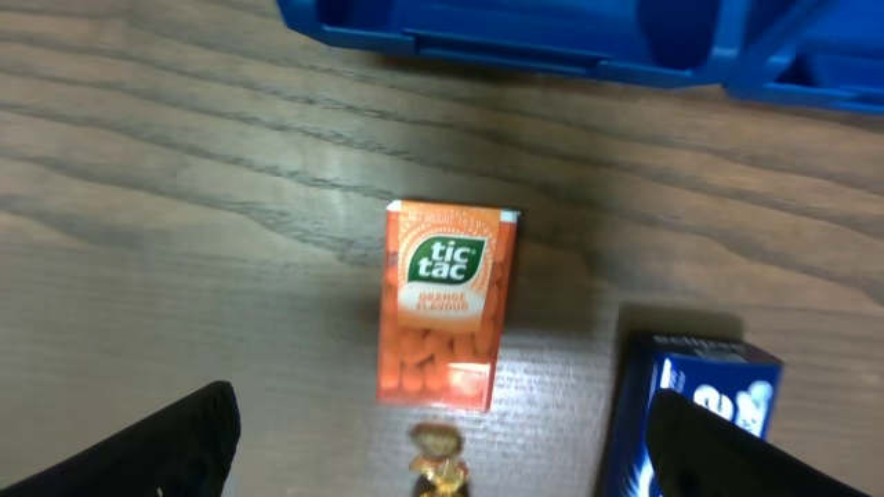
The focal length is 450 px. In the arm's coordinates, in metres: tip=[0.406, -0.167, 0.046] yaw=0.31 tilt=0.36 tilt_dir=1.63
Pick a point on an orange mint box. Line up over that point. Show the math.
Orange mint box: at (450, 304)
Where the gripper would land: (429, 349)
Gap right in the image ≈ 0.006 m
Gap up in the image ≈ 0.014 m
Image right, in the arm's axes = (cos(yaw), sin(yaw)) = (cos(0.31), sin(0.31)) = (0.952, 0.305)
Image up, in the arm's axes = (-sin(yaw), cos(yaw)) = (-0.305, 0.952)
Move = gap right * image right + gap up * image up = 0.006 * (0.952, 0.305) + 0.014 * (-0.305, 0.952) = (0.001, 0.015) m
Target = tip + move = (0.406, -0.167) + (0.001, 0.015) = (0.407, -0.152) m
Length of the move = sqrt(0.001^2 + 0.015^2) = 0.015 m
Lined up before the move (within 0.02 m)? 0.015 < 0.02, so yes
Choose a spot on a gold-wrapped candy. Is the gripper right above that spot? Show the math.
Gold-wrapped candy: at (439, 467)
Where the gripper would land: (429, 349)
Gap right in the image ≈ 0.004 m
Gap up in the image ≈ -0.044 m
Image right, in the arm's axes = (cos(yaw), sin(yaw)) = (cos(0.31), sin(0.31)) = (0.952, 0.305)
Image up, in the arm's axes = (-sin(yaw), cos(yaw)) = (-0.305, 0.952)
Move = gap right * image right + gap up * image up = 0.004 * (0.952, 0.305) + (-0.044) * (-0.305, 0.952) = (0.017, -0.041) m
Target = tip + move = (0.406, -0.167) + (0.017, -0.041) = (0.423, -0.208) m
Length of the move = sqrt(0.017^2 + (-0.041)^2) = 0.044 m
Lined up (within 0.02 m)? 0.044 >= 0.02, so no
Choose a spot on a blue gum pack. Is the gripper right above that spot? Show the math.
Blue gum pack: at (721, 377)
Where the gripper would land: (429, 349)
Gap right in the image ≈ 0.084 m
Gap up in the image ≈ -0.005 m
Image right, in the arm's axes = (cos(yaw), sin(yaw)) = (cos(0.31), sin(0.31)) = (0.952, 0.305)
Image up, in the arm's axes = (-sin(yaw), cos(yaw)) = (-0.305, 0.952)
Move = gap right * image right + gap up * image up = 0.084 * (0.952, 0.305) + (-0.005) * (-0.305, 0.952) = (0.081, 0.021) m
Target = tip + move = (0.406, -0.167) + (0.081, 0.021) = (0.487, -0.146) m
Length of the move = sqrt(0.081^2 + 0.021^2) = 0.084 m
Lined up (within 0.02 m)? 0.084 >= 0.02, so no
